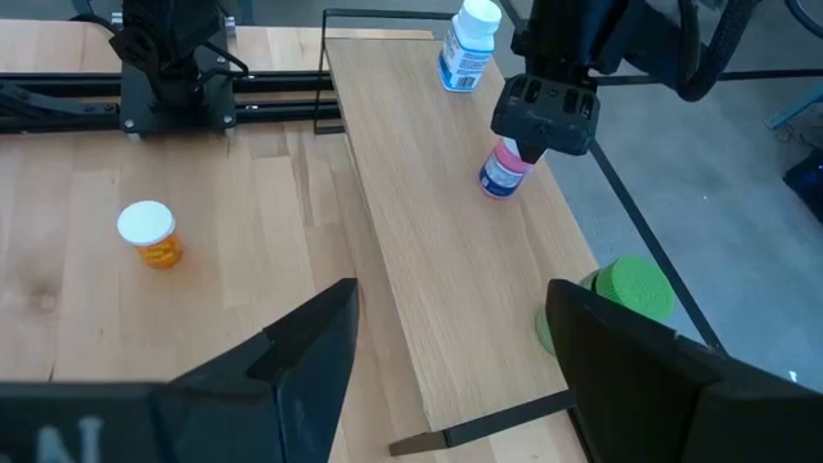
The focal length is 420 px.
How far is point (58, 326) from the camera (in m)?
0.381
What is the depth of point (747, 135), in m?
2.132
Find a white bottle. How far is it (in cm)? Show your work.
Location: (464, 58)
Opposite edges: (445, 36), (490, 54)
Apparent span = √((490 - 445)² + (54 - 36)²) = 48 px
Real span ≈ 5.1 cm
Distance = focal length · real span / apparent span = 420 · 5.1 / 48 = 44.6 cm
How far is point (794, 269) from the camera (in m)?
1.709
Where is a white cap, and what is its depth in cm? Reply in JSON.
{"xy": [147, 219], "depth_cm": 38.2}
